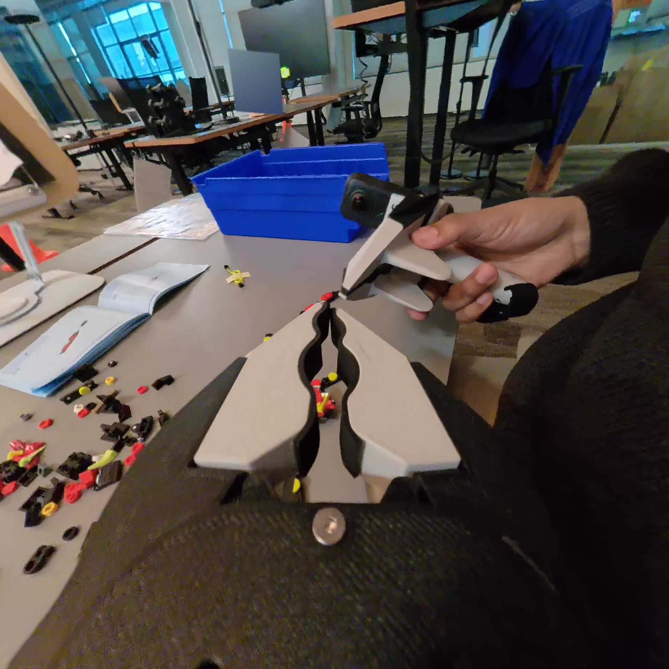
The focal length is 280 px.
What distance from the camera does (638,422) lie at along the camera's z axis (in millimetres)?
146

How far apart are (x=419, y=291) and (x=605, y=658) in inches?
7.95

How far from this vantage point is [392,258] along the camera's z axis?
0.186 meters

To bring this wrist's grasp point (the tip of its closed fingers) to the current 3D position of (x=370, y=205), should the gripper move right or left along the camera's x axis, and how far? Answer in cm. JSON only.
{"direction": "right", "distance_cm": 3.6}

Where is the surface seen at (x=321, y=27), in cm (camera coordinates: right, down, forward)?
(-21.4, -489.0, 447.3)

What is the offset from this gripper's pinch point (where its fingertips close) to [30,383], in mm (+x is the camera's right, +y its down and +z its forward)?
(-310, 65, 133)

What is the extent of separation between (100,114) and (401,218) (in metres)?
6.042

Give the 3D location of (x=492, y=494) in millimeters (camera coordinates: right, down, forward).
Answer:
(33, 33, 59)

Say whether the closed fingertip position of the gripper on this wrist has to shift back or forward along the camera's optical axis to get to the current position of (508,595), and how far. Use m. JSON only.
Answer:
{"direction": "back", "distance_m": 0.110}

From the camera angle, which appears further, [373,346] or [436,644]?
[373,346]

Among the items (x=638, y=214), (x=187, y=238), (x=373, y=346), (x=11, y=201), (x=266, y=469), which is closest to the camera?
(x=266, y=469)

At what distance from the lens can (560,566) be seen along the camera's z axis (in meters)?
0.049

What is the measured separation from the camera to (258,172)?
0.617 metres

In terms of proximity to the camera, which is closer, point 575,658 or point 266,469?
point 575,658

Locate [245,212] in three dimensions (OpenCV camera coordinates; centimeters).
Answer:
(-15.3, -21.1, 48.4)

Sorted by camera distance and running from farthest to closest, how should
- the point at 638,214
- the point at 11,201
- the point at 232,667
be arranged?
the point at 11,201 → the point at 638,214 → the point at 232,667

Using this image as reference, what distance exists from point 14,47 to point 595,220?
25.893 feet

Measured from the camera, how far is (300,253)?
17.78 inches

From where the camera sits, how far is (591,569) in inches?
5.11

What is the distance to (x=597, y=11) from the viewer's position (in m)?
1.480

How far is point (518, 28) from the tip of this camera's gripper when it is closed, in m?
2.674

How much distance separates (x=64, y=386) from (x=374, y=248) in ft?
1.116

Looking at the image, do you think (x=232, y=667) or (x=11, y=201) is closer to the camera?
(x=232, y=667)

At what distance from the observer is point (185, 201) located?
2.452ft

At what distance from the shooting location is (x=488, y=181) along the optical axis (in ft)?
6.893

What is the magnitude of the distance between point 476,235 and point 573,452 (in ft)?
0.504

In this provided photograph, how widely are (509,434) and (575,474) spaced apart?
40 mm
